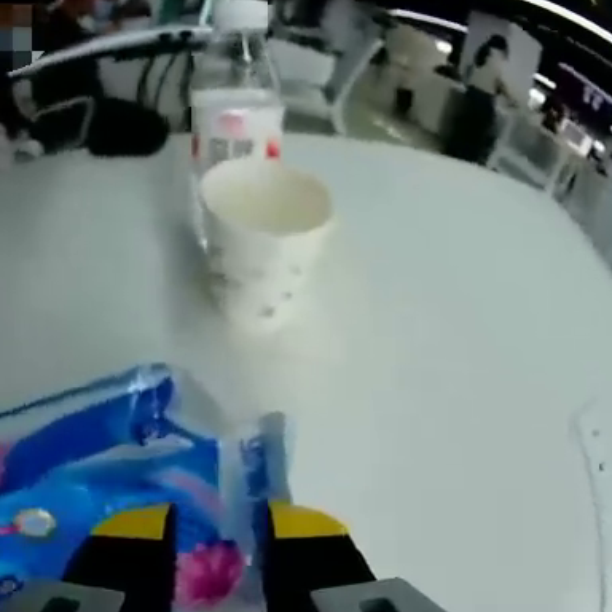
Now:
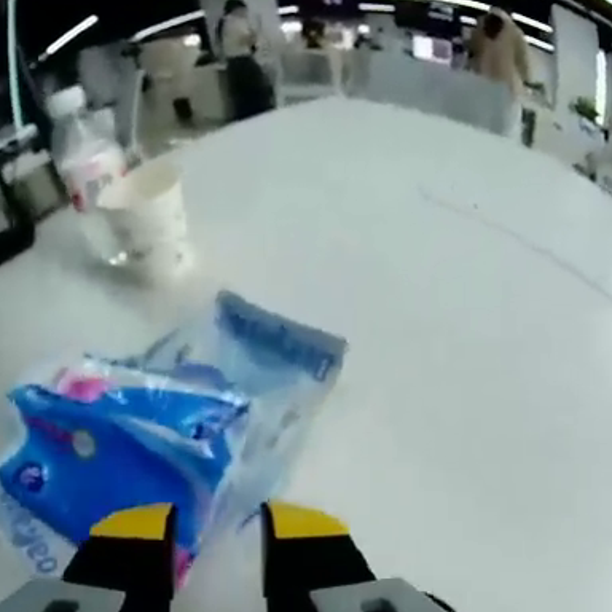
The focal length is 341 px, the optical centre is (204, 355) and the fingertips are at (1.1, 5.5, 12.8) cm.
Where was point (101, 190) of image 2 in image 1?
[224, 160]
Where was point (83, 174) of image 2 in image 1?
[213, 125]
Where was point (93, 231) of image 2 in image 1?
[196, 200]
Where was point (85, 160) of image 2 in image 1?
[223, 107]
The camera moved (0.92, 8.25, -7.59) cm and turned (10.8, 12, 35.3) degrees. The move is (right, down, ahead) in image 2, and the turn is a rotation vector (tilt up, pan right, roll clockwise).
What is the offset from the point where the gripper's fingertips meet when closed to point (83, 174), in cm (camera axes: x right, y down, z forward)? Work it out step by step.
Match in image 1: (213, 125)
Lens distortion: too large to triangulate
Depth: about 23.8 cm
Right of the camera: about -9.8 cm
Down from the camera: about -14.8 cm
From the fingertips = (right, down, depth) - fingertips = (-9.8, -14.8, 23.8) - (1.1, 5.5, 12.8) = (-10.9, -20.3, 11.0) cm
Would the fingertips close on that exact spot? no
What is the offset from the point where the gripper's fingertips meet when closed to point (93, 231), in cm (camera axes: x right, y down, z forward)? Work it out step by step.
Match in image 1: (196, 200)
Lens distortion: significant, but it mostly cancels in the depth
Corrected for the turn = (196, 200) rotated by (-10.8, -12, -35.3) degrees = (60, 316)
Disparity in y = 316 - 231 = 85 px
Pixels from centre = 316 - 355 = -39 px
Depth = (focal length * move down - pixels from centre * move ahead) / disparity = (341 * 8.25 - (-39) * (-7.59)) / 85 = (2813.25 - 296.01) / 85 = 2517.24 / 85 = 29.6 cm
Right of the camera: about -10.5 cm
Down from the camera: about -11.7 cm
From the fingertips = (right, down, depth) - fingertips = (-10.5, -11.7, 29.6) - (1.1, 5.5, 12.8) = (-11.6, -17.2, 16.8) cm
Would the fingertips close on that exact spot? no
